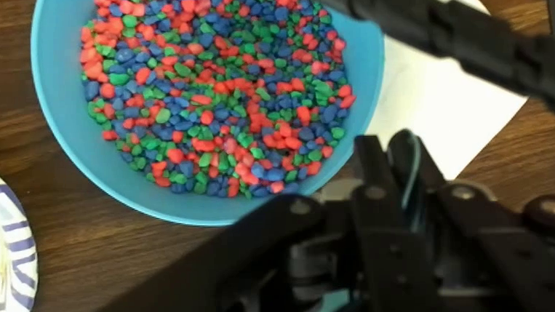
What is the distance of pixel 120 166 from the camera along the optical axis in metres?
0.286

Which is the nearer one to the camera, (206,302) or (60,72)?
(206,302)

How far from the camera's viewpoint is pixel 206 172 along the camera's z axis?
29.0cm

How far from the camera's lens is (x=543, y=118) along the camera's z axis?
1.186 ft

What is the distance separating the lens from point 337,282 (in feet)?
0.415

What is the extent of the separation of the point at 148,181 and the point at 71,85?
64 mm

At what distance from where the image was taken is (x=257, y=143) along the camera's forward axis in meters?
0.286

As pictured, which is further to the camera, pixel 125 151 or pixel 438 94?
pixel 438 94

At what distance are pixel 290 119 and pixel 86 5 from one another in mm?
125

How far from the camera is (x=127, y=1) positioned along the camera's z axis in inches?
11.19

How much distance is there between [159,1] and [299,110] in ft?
0.322

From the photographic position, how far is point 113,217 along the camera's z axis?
33.8 centimetres

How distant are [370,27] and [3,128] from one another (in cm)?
22.3

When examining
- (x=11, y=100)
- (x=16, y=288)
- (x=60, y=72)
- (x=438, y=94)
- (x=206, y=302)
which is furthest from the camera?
(x=438, y=94)

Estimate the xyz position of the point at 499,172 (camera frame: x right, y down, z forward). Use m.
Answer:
(0.152, 0.011, 0.363)

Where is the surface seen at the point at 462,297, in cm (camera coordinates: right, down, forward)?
(3.3, 2.5, 9.7)

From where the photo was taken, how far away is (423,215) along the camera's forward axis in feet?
0.451

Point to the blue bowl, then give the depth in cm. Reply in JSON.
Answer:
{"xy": [60, 35], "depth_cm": 26.9}
